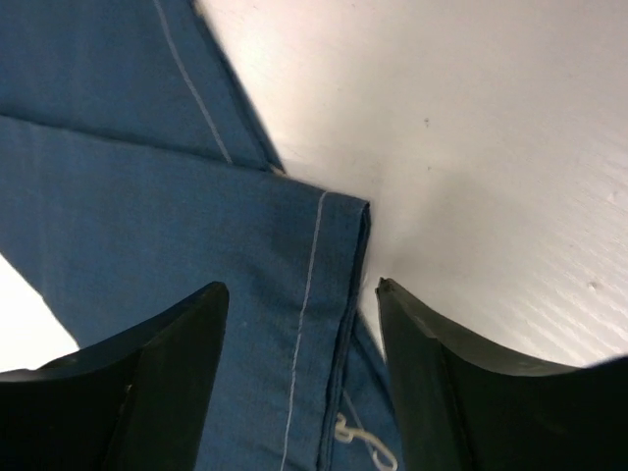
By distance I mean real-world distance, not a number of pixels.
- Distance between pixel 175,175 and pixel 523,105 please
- 0.16 m
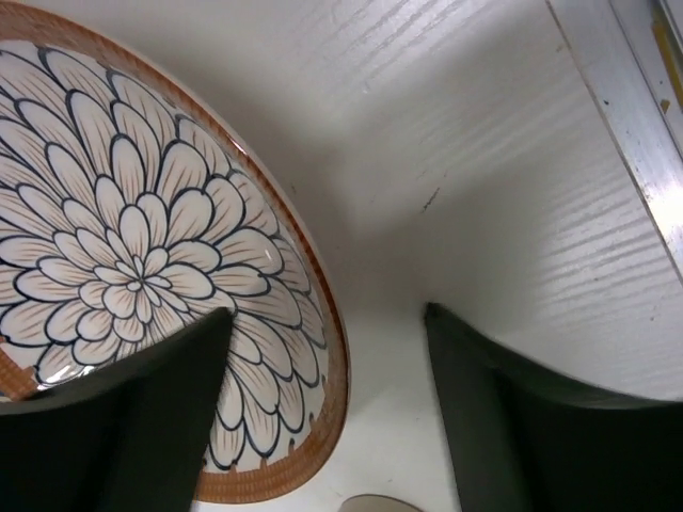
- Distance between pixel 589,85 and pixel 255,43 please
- 0.09 m
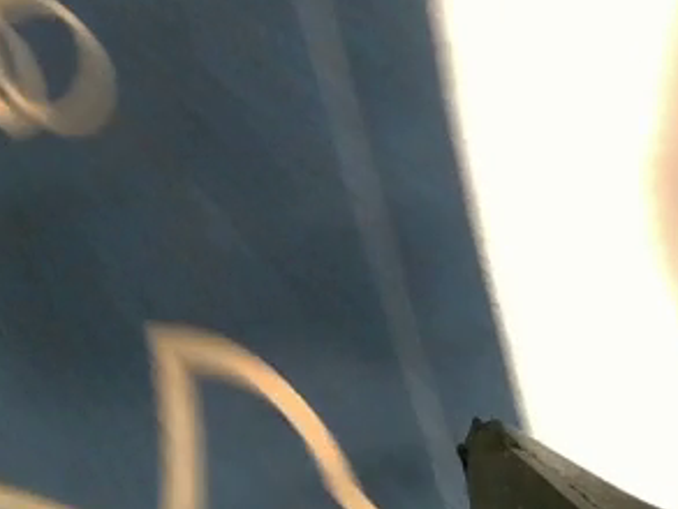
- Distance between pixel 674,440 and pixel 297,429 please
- 0.08 m
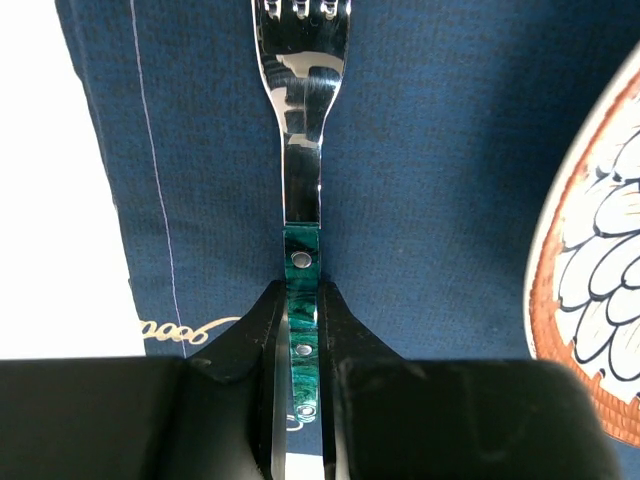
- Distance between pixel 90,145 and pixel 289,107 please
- 0.07 m
